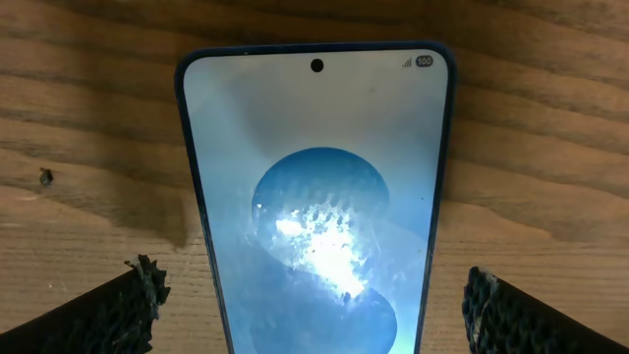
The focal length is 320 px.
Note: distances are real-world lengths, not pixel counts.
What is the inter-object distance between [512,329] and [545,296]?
7.6cm

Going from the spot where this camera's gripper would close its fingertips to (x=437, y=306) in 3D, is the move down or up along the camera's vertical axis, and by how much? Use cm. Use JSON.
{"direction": "down", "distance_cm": 2.0}

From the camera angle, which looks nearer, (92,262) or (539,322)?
(539,322)

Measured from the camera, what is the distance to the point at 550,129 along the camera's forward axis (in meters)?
0.105

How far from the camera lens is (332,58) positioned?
0.279ft

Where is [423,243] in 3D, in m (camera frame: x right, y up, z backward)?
(0.036, -0.022, -0.109)

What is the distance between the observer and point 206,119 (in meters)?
0.089

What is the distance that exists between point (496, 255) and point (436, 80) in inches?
3.02

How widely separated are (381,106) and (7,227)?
0.419 feet

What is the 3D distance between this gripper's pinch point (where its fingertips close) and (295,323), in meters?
0.032

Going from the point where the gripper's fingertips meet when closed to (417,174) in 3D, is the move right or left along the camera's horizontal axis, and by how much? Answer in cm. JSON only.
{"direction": "right", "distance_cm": 3.2}

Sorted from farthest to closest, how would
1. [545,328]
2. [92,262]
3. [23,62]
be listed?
[92,262] > [23,62] > [545,328]

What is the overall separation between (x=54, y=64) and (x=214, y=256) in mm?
72

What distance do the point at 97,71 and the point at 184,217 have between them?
5.1 centimetres

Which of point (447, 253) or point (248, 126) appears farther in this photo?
point (447, 253)

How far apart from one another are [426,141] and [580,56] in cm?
5.5

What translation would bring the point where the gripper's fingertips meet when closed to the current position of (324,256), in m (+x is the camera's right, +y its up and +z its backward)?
(0.004, 0.007, -0.012)

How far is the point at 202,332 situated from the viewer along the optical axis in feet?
0.421

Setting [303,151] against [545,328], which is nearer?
[545,328]

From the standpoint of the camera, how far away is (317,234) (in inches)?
4.09

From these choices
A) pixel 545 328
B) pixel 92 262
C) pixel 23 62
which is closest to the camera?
pixel 545 328

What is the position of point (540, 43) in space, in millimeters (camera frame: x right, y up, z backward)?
(67, 40, -95)

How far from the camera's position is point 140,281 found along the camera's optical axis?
0.088 m

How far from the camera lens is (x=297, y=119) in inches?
3.56

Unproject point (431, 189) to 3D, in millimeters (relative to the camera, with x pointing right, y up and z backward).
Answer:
(36, -4, -101)

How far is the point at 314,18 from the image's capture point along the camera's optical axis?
0.288 ft

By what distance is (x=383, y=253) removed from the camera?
10.9 centimetres
